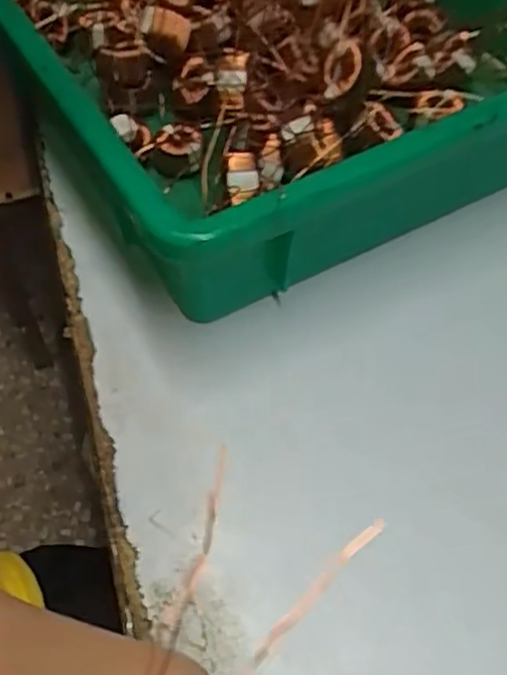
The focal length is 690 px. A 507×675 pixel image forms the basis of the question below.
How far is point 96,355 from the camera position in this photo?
27.6 cm

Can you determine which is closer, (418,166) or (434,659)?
(434,659)

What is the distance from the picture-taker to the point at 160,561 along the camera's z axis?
0.22 m

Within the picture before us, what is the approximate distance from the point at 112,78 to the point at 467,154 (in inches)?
6.94

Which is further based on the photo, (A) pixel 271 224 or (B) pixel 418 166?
(B) pixel 418 166

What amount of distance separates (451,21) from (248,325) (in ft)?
0.64

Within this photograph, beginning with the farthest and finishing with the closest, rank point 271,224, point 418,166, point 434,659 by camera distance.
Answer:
point 418,166
point 271,224
point 434,659

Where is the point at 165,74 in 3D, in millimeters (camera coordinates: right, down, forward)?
(-44, -123, 350)

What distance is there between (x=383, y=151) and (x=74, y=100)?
0.12m

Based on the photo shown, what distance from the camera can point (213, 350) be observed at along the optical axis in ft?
0.91

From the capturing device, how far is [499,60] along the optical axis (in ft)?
1.18

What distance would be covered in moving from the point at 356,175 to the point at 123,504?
0.14 metres

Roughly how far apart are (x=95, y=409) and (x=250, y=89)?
170 mm

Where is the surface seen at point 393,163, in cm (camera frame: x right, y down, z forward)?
(4.7, -5.9, 25.7)

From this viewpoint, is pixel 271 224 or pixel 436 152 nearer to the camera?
pixel 271 224

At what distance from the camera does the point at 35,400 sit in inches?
43.64

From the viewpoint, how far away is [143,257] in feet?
0.99

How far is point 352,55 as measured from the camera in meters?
0.30

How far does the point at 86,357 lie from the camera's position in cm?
27.7

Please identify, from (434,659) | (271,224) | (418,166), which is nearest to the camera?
(434,659)

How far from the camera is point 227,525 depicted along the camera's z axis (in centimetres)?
23.2

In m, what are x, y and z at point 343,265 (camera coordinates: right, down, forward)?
(0.037, -0.029, 0.308)

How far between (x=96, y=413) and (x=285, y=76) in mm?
182
